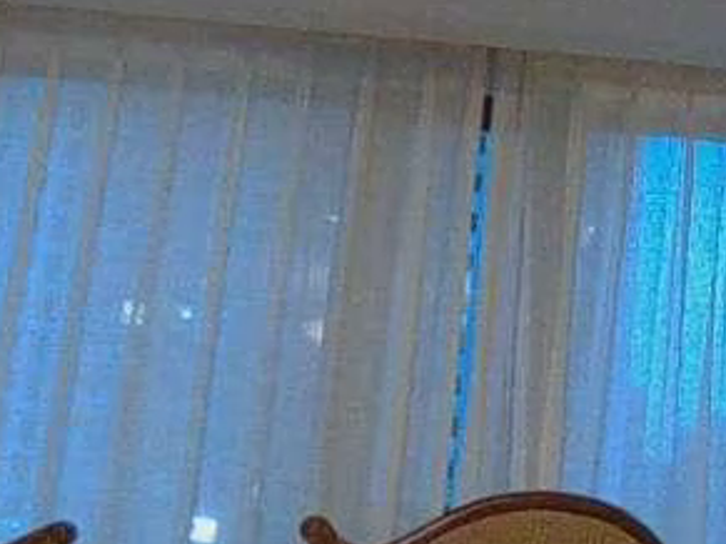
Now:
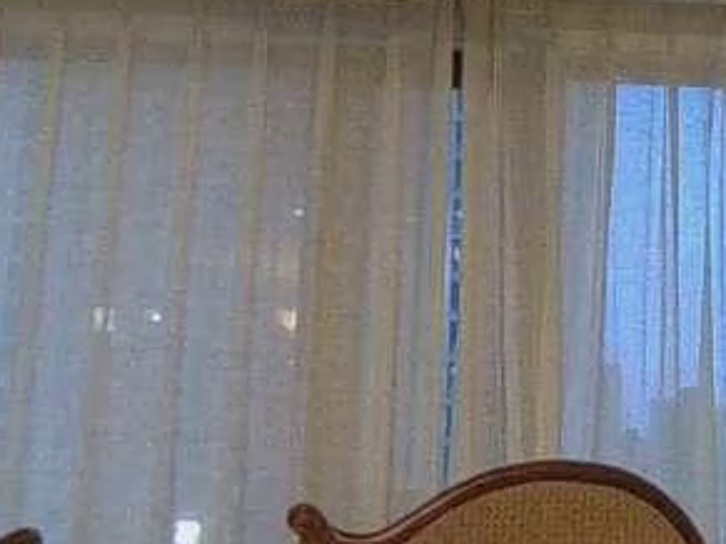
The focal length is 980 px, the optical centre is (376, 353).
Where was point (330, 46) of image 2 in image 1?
[369, 86]
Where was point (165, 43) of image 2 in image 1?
[216, 74]
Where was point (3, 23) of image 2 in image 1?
[67, 47]
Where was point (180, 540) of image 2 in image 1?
[197, 538]
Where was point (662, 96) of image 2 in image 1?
[680, 150]
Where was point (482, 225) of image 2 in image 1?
[502, 261]
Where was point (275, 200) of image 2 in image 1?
[309, 227]
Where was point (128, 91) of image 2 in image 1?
[179, 116]
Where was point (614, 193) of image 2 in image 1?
[629, 237]
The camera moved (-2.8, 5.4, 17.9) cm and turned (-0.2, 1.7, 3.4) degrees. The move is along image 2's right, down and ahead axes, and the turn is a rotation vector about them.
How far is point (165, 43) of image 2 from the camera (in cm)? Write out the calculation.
In image 1: (216, 74)
Lens distortion: small
Corrected for the turn = (216, 74) rotated by (0.2, -1.7, -3.4) degrees = (169, 80)
Disparity in y = 80 - 43 = 37 px
Pixels from centre = 80 - 353 = -273 px
Depth = (focal length * move down - pixels from centre * move ahead) / disparity = (980 * 5.4 - (-273) * 17.9) / 37 = (5292 - (-4886.7)) / 37 = 10178.7 / 37 = 275.1 cm
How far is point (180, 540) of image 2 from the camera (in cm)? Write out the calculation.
In image 1: (197, 538)
Lens distortion: small
Corrected for the turn = (197, 538) rotated by (0.2, -1.7, -3.4) degrees = (178, 547)
Disparity in y = 547 - 540 = 7 px, too small to triangulate
Depth by eye: about 252.9 cm
